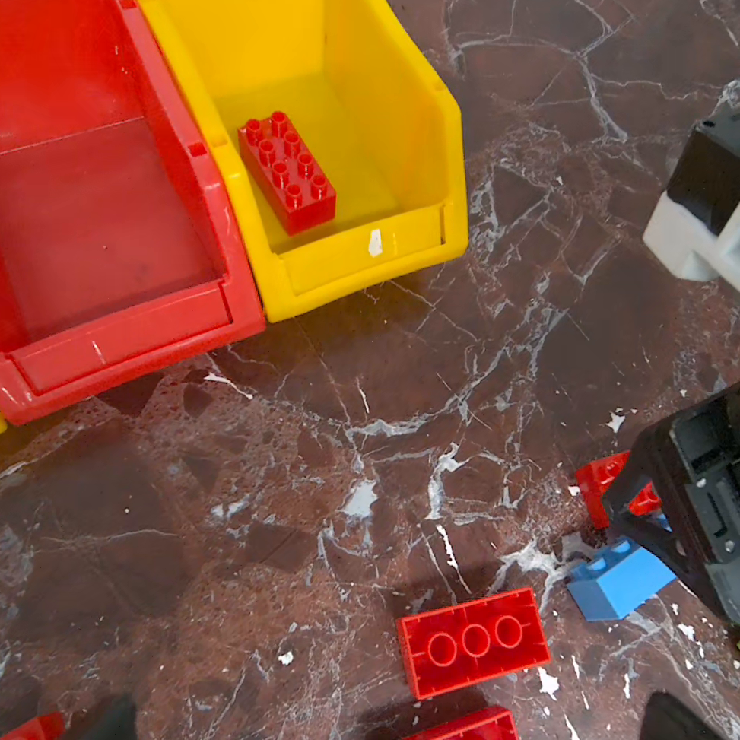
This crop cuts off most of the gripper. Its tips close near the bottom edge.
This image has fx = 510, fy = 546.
1. distance left right from fingers to the glossy yellow bin @ [301, 47]?
a: 50 millimetres right
b: 50 millimetres left
b: 50 millimetres left
2. What's the approach-axis offset to the red lego @ [468, 643] from the fingertips?
a: 472 millimetres
b: 228 millimetres
c: 110 millimetres
c: 110 millimetres
3. The blue lego @ [626, 573]: nearer than 80 millimetres to the end effector's fingertips?
a: Yes
b: No
b: No
4. Which vertical way does the arm shift, in its camera's picture, to aim straight at the glossy yellow bin @ [301, 47]?
a: down
b: up
b: up
5. Is the red lego @ [468, 643] left or right of the gripper, and by how much?
a: 40 millimetres right
b: 40 millimetres left
a: 40 millimetres right
6. camera to the glossy yellow bin @ [301, 47] distance pls
a: 326 millimetres
b: 202 millimetres
a: 326 millimetres
